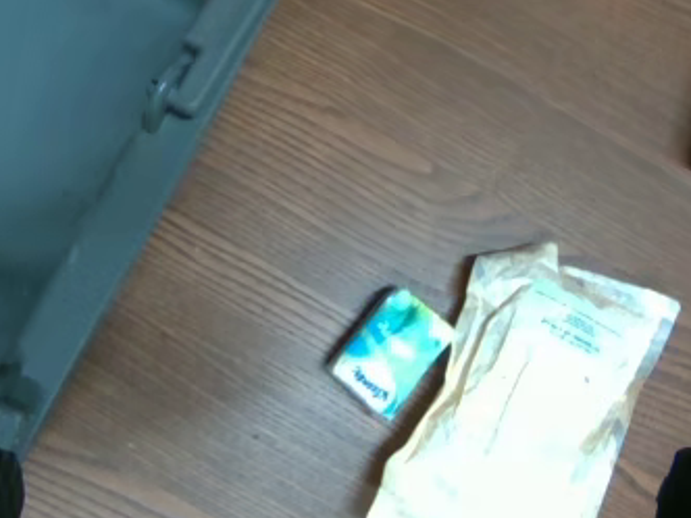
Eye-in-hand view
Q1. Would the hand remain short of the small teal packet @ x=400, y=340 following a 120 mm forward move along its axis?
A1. Yes

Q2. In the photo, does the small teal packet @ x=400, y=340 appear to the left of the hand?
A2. No

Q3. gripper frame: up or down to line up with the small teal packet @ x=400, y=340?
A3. Down

